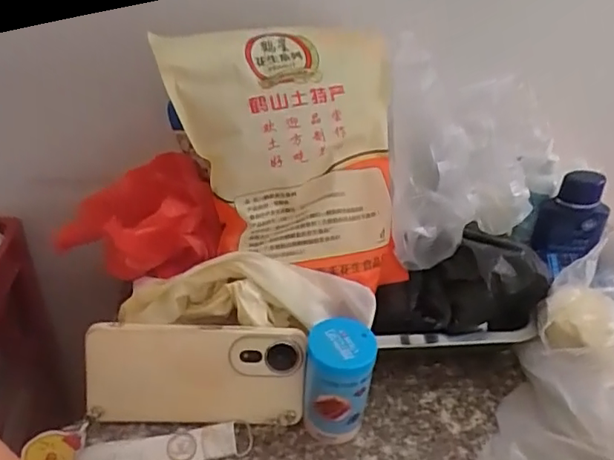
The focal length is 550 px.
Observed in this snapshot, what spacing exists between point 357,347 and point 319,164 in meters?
0.156

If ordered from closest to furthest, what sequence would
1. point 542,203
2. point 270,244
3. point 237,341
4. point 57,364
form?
point 237,341 < point 270,244 < point 542,203 < point 57,364

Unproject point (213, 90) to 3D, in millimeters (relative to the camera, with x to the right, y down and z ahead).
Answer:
(-76, -113, 450)

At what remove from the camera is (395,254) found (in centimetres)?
46.3

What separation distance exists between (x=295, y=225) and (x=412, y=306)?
0.118 metres

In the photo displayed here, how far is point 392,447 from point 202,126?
29.4 centimetres

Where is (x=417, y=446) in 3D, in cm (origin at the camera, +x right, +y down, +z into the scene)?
(8.6, 16.8, 42.9)

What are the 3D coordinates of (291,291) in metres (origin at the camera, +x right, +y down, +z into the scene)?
(-0.012, 0.049, 0.434)

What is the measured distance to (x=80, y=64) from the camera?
66.8 centimetres

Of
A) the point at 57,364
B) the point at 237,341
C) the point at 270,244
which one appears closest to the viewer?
the point at 237,341

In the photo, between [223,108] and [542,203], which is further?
[542,203]

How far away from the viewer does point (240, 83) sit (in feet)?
1.451

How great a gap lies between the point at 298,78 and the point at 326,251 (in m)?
0.147

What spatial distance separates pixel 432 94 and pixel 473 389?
253mm

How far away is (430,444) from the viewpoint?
1.417 feet

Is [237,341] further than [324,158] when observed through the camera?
No

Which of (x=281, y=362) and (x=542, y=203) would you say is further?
(x=542, y=203)

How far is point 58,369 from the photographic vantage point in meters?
0.702

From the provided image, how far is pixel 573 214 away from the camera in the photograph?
574 mm

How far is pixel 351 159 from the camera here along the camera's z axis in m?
0.472

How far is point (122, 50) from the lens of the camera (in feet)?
1.953

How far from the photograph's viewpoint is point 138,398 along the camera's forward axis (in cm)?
42.1

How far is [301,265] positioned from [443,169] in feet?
0.447
